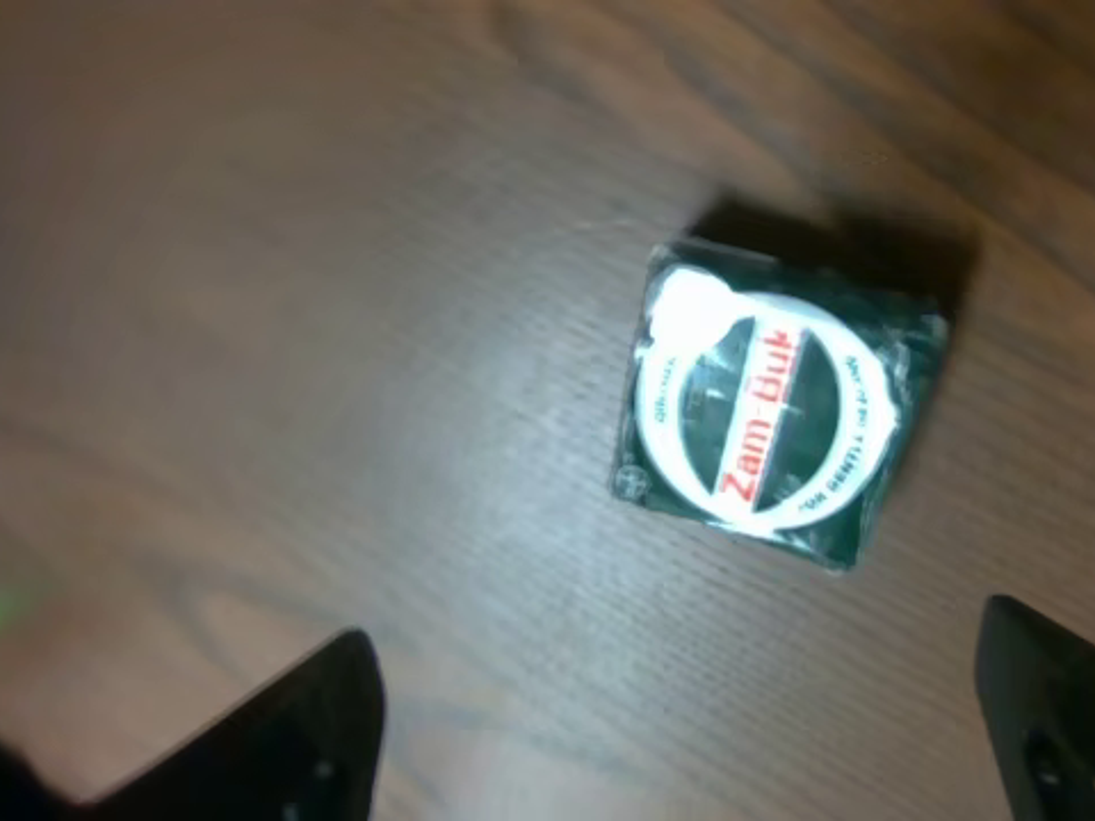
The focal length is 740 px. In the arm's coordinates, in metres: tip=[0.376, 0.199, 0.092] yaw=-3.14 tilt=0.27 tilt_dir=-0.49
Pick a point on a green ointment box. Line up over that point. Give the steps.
Green ointment box: at (788, 361)
Spot straight below the gripper: (738, 468)
Offset right in the picture ≈ 0.009 m
Offset up in the picture ≈ 0.025 m
Picture right, in the arm's axes = (cos(yaw), sin(yaw)) = (cos(-3.14), sin(-3.14)) = (-1.000, -0.002)
Picture up, in the arm's axes = (-sin(yaw), cos(yaw)) = (0.002, -1.000)
Move = offset right × picture right + offset up × picture up = 0.009 × (-1.000, -0.002) + 0.025 × (0.002, -1.000) = (-0.009, -0.025) m
Target = tip + move = (0.376, 0.199) + (-0.009, -0.025) = (0.367, 0.174) m
Length of the move = √((-0.009)² + (-0.025)²) = 0.027 m
Lined up already (within 0.02 m)? 0.027 ≥ 0.02, so no
